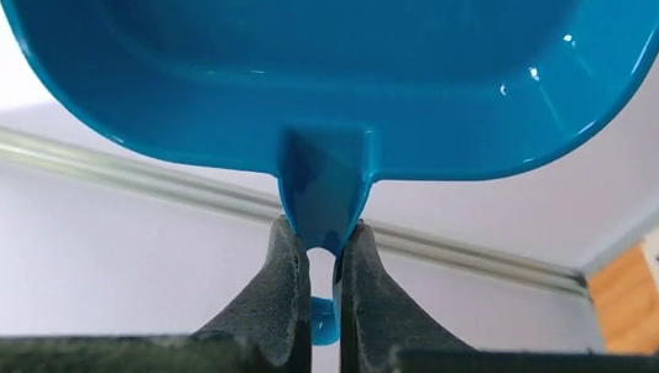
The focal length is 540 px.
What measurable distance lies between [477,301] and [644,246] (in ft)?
0.755

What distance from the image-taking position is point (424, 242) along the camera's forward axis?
0.785m

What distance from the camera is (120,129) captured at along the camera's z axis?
0.109 m

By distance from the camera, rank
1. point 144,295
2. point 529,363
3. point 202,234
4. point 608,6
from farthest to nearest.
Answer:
point 202,234 > point 144,295 > point 608,6 > point 529,363

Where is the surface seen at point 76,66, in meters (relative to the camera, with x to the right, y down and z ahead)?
(-0.051, -0.024, 0.106)

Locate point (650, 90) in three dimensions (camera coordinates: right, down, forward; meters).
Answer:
(0.335, -0.100, 0.546)

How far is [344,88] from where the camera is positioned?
123 millimetres

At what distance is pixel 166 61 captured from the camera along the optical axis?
12.1 cm

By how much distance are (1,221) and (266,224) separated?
0.322 m

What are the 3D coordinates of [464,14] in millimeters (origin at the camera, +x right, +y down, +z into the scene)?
(29, -37, 114)

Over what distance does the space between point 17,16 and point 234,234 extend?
635 millimetres

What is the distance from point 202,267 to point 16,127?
1.016ft

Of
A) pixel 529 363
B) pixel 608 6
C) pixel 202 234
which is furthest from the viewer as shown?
pixel 202 234

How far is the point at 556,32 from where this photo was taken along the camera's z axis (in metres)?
0.114

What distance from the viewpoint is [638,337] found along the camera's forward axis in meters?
0.666

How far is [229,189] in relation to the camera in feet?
2.418

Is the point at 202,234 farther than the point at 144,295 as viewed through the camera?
Yes

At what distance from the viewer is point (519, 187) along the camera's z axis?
0.683 meters

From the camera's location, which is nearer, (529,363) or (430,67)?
(529,363)

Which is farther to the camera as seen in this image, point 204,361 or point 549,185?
point 549,185

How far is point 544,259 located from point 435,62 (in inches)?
29.72

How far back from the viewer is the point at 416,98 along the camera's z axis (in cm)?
12.3

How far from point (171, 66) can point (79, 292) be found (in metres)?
0.579
